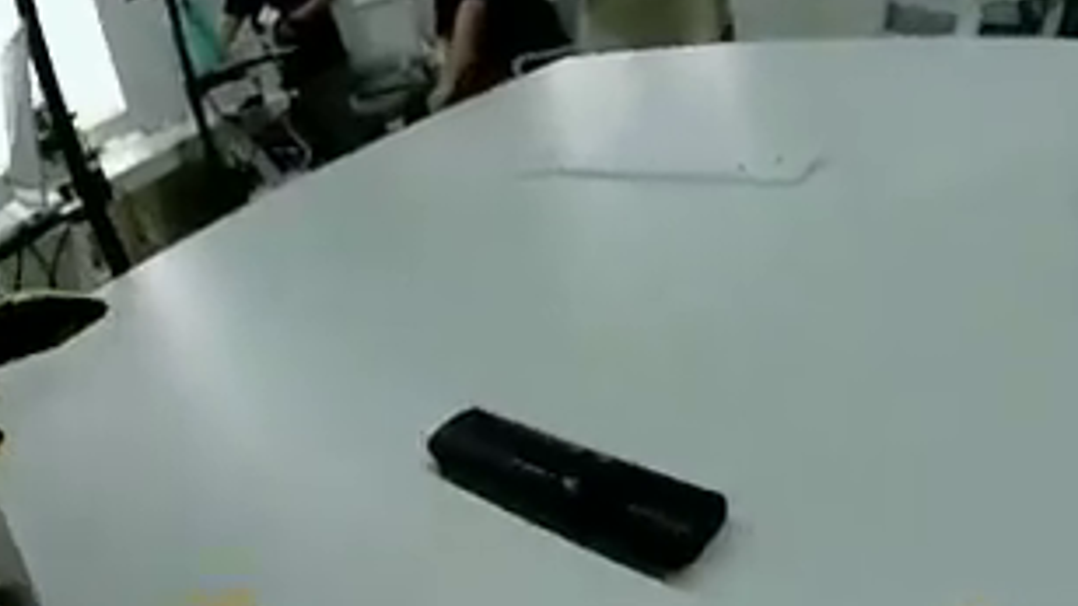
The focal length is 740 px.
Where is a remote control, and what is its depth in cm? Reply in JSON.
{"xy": [579, 488], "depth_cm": 28.8}
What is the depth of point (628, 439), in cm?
33.1
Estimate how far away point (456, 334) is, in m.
0.463
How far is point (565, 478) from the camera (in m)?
0.295
